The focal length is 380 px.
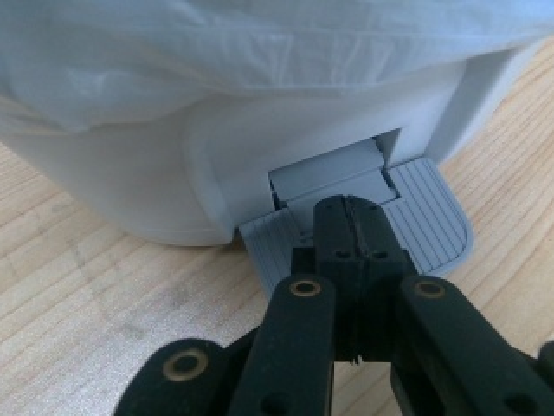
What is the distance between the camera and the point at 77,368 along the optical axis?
4.48 inches

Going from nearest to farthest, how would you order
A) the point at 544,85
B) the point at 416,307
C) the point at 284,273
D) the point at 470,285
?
the point at 416,307 → the point at 284,273 → the point at 470,285 → the point at 544,85

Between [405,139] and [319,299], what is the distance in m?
0.065

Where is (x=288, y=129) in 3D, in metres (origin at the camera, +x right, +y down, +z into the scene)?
(0.003, -0.018, 0.086)

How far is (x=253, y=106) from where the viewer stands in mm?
74

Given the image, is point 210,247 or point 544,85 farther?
point 544,85

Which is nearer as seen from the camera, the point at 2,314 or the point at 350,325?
the point at 350,325

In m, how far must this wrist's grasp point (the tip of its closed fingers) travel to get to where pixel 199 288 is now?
0.047

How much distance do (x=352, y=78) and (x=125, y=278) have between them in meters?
0.098

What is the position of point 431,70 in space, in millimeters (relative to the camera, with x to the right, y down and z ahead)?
(36, -32, 83)

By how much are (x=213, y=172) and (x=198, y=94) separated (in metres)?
0.030

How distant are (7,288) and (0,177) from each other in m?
0.045

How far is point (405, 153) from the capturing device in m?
0.103

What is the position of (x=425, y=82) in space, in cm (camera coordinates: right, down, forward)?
(3.6, -3.0, 8.8)

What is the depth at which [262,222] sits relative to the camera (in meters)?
0.101

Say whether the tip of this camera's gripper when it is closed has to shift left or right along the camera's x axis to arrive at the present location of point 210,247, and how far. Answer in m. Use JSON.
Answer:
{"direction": "left", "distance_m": 0.041}

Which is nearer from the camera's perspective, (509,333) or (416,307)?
(416,307)

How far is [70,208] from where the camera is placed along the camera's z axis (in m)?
0.138

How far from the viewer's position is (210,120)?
0.239ft

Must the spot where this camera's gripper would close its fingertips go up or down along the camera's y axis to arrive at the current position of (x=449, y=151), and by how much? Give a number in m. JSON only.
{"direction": "up", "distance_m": 0.024}

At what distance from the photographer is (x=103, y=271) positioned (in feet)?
0.415

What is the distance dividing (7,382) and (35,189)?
6.4cm

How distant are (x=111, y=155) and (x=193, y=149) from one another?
15 mm

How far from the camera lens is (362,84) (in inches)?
2.53

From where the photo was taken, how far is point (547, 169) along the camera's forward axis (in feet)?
0.439

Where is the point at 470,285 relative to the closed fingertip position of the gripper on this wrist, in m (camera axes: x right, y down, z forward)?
(0.044, 0.018, 0.005)

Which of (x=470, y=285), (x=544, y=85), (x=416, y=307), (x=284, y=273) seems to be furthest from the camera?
(x=544, y=85)
